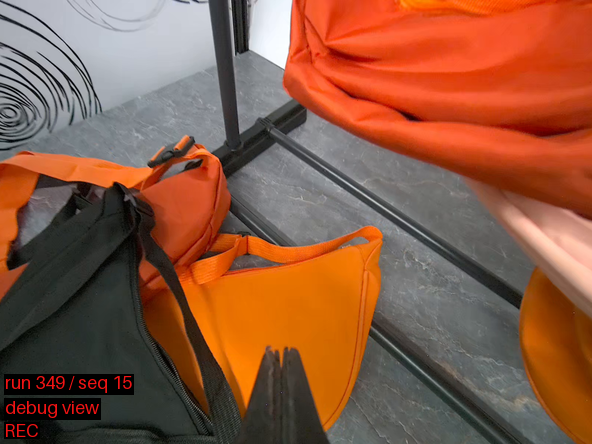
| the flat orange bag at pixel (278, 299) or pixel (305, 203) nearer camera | The flat orange bag at pixel (278, 299). |
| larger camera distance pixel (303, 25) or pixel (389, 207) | Pixel (389, 207). |
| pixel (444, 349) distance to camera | 31.7 centimetres. |
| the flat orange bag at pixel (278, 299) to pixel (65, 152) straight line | 44.7 centimetres. |
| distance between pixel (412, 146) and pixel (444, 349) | 29.9 centimetres. |
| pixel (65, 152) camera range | 40.3 centimetres. |
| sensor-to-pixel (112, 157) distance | 41.0 centimetres. |
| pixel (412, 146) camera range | 11.5 centimetres. |
